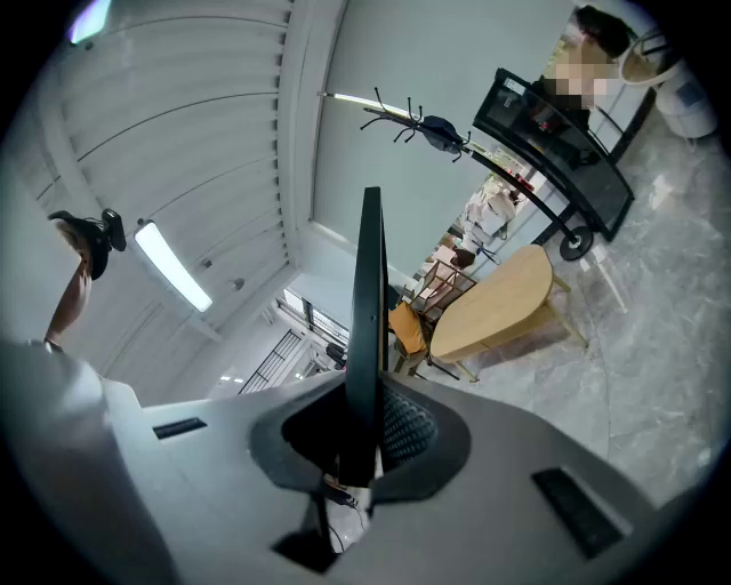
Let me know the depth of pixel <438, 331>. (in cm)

132.7 cm

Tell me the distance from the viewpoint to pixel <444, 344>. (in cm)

109.9 cm

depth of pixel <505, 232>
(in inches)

46.1 in

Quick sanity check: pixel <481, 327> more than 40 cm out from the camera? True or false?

True

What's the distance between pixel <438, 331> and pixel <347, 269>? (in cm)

176.4 cm

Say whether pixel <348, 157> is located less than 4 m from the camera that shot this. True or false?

True

